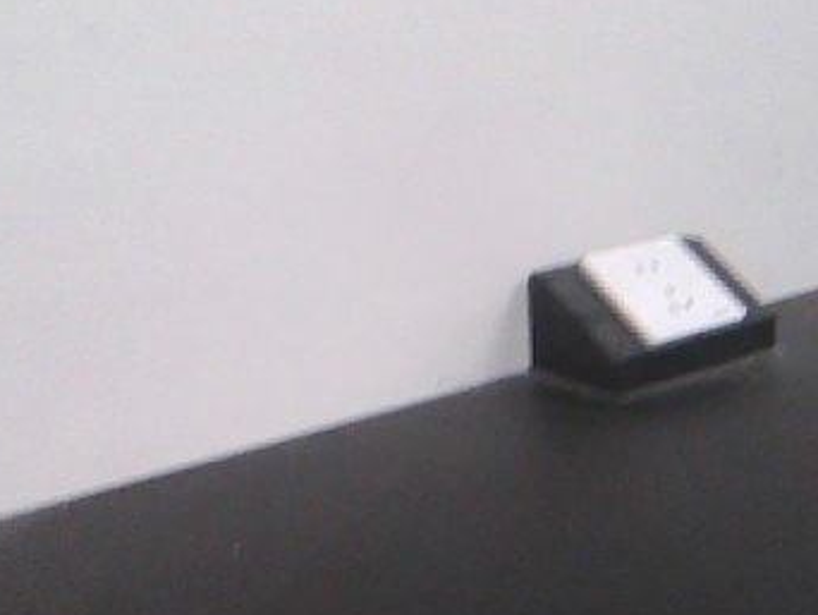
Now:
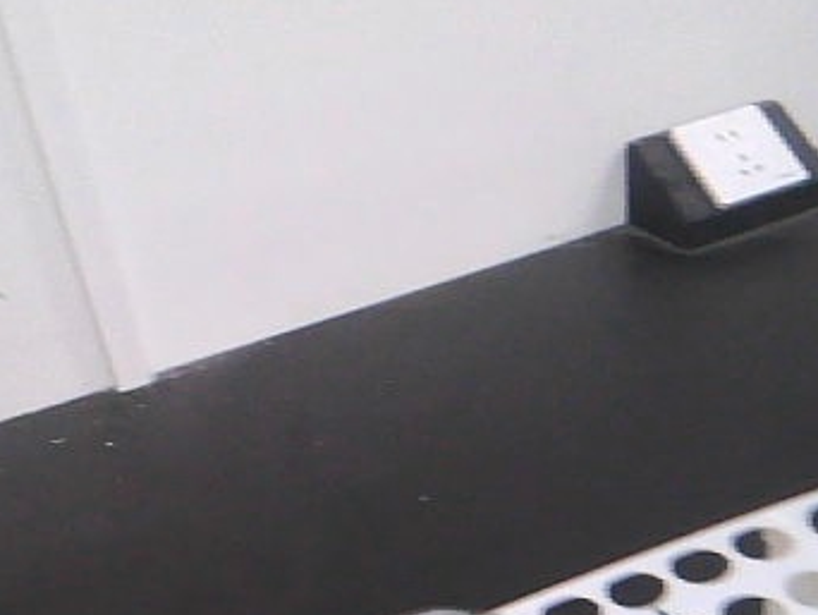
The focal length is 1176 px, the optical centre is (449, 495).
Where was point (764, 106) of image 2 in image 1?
[687, 239]
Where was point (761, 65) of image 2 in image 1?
[678, 195]
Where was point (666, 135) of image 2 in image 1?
[576, 265]
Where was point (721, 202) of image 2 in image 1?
[649, 340]
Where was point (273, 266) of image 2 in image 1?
[73, 403]
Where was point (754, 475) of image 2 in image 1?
out of view
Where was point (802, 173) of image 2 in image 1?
[739, 312]
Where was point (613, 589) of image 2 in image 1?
out of view
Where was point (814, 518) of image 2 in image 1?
out of view
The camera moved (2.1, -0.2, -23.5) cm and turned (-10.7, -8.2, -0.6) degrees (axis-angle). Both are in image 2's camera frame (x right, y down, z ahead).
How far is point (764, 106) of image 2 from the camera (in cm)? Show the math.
Same point in image 1: (687, 239)
Lens distortion: small
With the camera's turn undone = (687, 239) rotated by (10.7, 8.2, 0.6) degrees = (895, -17)
Parallax in x = 895 - 764 = 131 px
Pixels from centre = 895 - 449 = 446 px
Depth = (focal length * move right - pixels from centre * move ahead) / parallax = (1176 * 2.1 - 446 * (-23.5)) / 131 = (2469.6 - (-10481)) / 131 = 12950.6 / 131 = 98.9 cm
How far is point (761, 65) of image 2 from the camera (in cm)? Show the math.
Same point in image 1: (678, 195)
Lens distortion: small
With the camera's turn undone = (678, 195) rotated by (10.7, 8.2, 0.6) degrees = (888, -69)
Parallax in y = -69 - 65 = -134 px
Pixels from centre = -69 - 495 = -564 px
Depth = (focal length * move down - pixels from centre * move ahead) / parallax = (1176 * (-0.2) - (-564) * (-23.5)) / (-134) = (-235.2 - 13254) / (-134) = -13489.2 / (-134) = 100.7 cm
